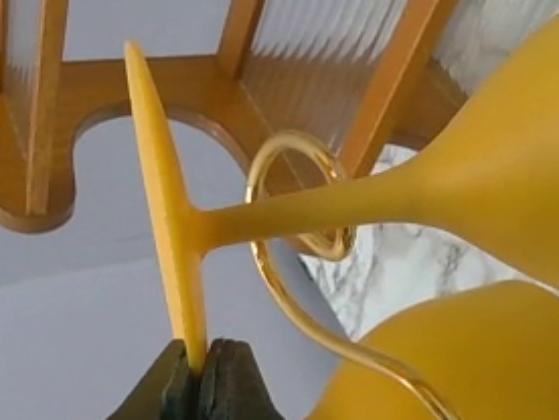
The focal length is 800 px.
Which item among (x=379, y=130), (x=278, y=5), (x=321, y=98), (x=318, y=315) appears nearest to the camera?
(x=379, y=130)

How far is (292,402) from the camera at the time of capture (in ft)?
2.208

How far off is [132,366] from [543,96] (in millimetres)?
555

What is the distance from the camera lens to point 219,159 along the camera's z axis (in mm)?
706

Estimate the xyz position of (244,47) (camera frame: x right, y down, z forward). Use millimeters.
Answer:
(-20, -90, 451)

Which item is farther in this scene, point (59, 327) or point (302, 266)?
point (302, 266)

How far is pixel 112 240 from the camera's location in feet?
2.344

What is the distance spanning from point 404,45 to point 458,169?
176 millimetres

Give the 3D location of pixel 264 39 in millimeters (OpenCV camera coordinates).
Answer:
(-9, -94, 448)

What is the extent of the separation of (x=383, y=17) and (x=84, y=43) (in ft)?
0.680

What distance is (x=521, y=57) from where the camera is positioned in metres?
0.165

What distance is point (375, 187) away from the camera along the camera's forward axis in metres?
0.159

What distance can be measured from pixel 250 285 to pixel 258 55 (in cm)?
34.1

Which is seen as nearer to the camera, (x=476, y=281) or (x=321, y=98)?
(x=321, y=98)

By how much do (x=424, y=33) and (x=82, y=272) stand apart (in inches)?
18.99

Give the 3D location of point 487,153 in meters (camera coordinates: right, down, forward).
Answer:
(0.040, -0.011, 0.155)

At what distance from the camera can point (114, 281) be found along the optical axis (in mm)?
718

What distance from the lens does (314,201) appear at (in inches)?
6.11

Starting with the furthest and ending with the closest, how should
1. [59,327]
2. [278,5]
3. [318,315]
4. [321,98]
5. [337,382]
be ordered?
[318,315] > [59,327] > [321,98] > [278,5] > [337,382]

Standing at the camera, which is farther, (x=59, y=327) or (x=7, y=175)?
(x=59, y=327)

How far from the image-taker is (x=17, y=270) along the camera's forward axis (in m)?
0.683

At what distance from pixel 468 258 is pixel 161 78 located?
0.240 metres

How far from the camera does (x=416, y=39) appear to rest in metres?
0.316
